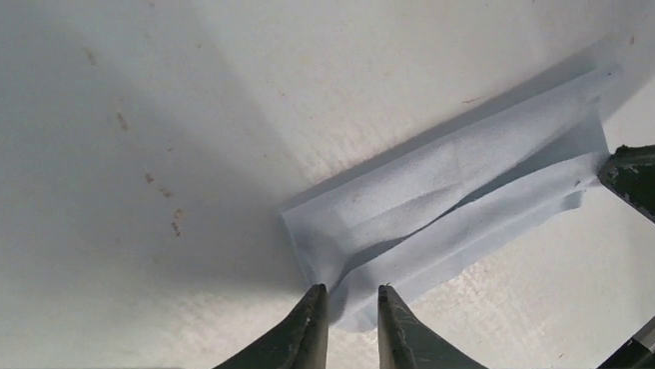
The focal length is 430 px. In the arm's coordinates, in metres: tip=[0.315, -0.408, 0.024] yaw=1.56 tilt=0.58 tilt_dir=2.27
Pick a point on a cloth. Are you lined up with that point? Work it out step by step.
Cloth: pixel (402, 225)
Where the gripper would land: (343, 281)
Error right in the image ≈ 0.024 m
Error up in the image ≈ 0.017 m
Image right, in the arm's axes = (cos(yaw), sin(yaw)) = (cos(1.56), sin(1.56)) = (0.011, 1.000)
Image up, in the arm's axes = (-sin(yaw), cos(yaw)) = (-1.000, 0.011)
Move = error right × image right + error up × image up = 0.024 × (0.011, 1.000) + 0.017 × (-1.000, 0.011) = (-0.017, 0.024) m
New position = tip + move = (0.315, -0.408) + (-0.017, 0.024) = (0.298, -0.384) m
Length of the move = √((-0.017)² + 0.024²) = 0.029 m
Lined up (within 0.02 m)? 0.029 ≥ 0.02, so no
